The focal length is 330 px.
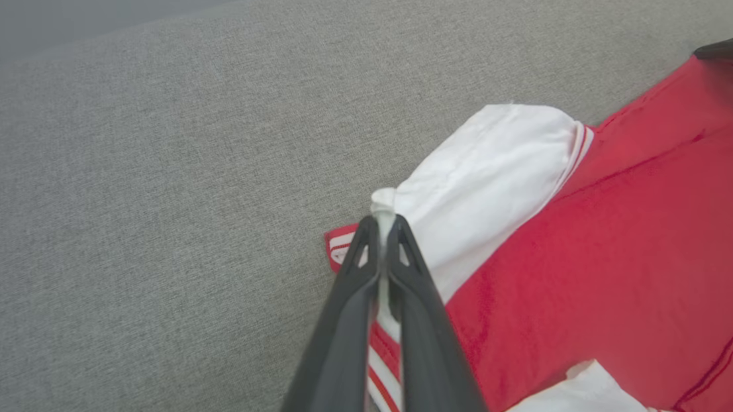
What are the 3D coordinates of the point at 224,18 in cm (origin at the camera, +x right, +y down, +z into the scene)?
(-11.5, -15.2, 25.5)

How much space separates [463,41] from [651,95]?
6.11 inches

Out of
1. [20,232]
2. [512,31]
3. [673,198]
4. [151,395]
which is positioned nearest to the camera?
[151,395]

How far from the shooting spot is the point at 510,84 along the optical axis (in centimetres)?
23.9

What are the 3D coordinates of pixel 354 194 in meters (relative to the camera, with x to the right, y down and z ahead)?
(-0.007, -0.007, 0.198)

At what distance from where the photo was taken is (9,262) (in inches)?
6.75

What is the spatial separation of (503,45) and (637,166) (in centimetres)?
13.5

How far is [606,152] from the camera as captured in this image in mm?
219

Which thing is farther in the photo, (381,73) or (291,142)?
(381,73)

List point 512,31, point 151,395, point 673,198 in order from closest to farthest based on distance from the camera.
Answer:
point 151,395 < point 673,198 < point 512,31

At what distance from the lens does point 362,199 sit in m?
0.197

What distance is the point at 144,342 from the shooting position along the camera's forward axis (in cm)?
16.3

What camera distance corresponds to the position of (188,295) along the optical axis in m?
0.172

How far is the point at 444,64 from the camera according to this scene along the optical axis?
24.1cm

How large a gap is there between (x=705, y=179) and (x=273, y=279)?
12.28 inches

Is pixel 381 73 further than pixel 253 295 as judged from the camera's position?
Yes

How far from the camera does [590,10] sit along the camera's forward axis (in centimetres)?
28.4

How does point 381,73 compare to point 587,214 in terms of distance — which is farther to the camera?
point 381,73

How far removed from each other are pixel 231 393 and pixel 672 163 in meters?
0.324

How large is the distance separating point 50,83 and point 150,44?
0.073m

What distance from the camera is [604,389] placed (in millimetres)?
162

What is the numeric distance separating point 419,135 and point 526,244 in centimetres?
9.6

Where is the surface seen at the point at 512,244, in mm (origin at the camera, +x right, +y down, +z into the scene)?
(88, 23, 192)
